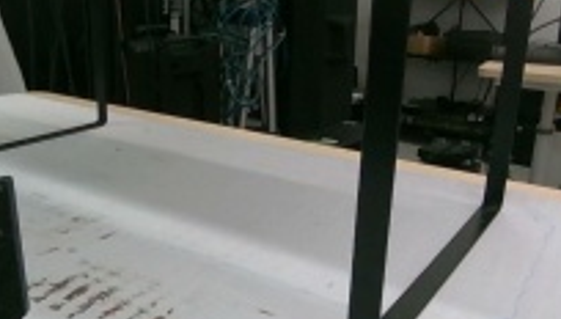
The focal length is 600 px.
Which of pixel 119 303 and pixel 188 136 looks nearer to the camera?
pixel 119 303

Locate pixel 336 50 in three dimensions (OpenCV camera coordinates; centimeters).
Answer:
(20.4, -39.8, 220.6)

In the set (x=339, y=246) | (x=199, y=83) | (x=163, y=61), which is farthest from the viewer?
(x=199, y=83)

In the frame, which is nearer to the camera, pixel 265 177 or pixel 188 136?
pixel 265 177

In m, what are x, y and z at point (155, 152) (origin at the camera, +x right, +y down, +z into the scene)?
(-0.100, -0.005, 0.474)

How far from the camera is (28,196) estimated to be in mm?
372

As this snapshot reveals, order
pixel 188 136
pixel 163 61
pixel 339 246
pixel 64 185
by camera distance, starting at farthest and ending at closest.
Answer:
pixel 163 61
pixel 188 136
pixel 64 185
pixel 339 246

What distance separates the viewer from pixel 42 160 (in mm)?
445

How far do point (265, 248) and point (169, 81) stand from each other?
1.350 metres

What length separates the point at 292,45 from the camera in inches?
83.64

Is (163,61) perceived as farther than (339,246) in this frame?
Yes

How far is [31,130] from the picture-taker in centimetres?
52.5

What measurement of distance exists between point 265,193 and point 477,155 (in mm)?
1573

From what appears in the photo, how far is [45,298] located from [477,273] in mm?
201

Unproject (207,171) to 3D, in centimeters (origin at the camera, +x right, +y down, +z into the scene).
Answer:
(-5.3, 0.9, 43.2)

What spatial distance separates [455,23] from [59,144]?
2.231m

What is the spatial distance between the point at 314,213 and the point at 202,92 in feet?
4.644

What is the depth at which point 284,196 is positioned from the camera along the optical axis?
1.269 ft

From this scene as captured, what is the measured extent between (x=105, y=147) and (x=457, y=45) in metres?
2.031

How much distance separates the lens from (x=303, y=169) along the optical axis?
44.3 centimetres

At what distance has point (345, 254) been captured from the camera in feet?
1.007

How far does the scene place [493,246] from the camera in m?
0.323

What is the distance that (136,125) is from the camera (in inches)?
21.93
